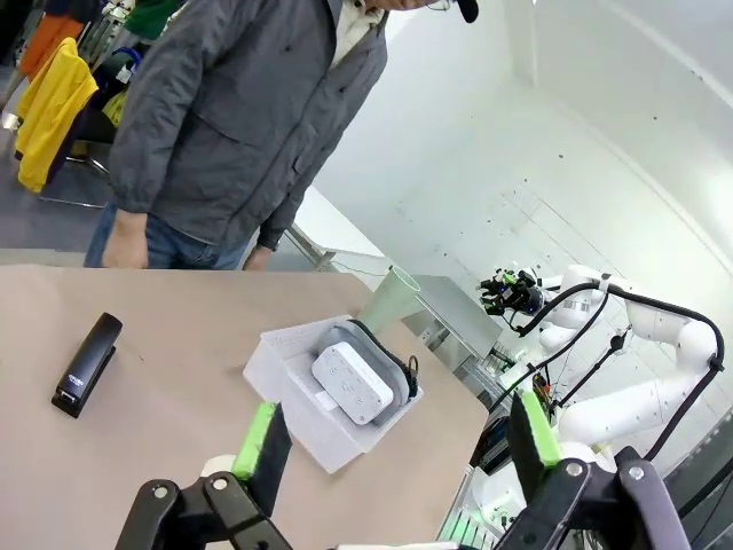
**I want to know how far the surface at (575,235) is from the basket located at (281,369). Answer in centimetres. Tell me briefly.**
The distance from the surface at (575,235) to the basket located at (281,369) is 349.9 centimetres.

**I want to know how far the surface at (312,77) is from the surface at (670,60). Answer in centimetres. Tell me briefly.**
The distance from the surface at (312,77) to the surface at (670,60) is 232.9 centimetres.

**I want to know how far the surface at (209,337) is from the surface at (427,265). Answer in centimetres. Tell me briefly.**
The distance from the surface at (209,337) to the surface at (427,265) is 355.5 centimetres.

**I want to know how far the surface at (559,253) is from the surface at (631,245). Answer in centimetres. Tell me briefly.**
The distance from the surface at (559,253) to the surface at (631,245) is 67.6 centimetres.

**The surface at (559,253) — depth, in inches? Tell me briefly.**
The surface at (559,253) appears at a camera distance of 136.3 inches.

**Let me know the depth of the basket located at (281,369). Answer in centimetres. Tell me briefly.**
The basket located at (281,369) has a depth from the camera of 53.3 centimetres.

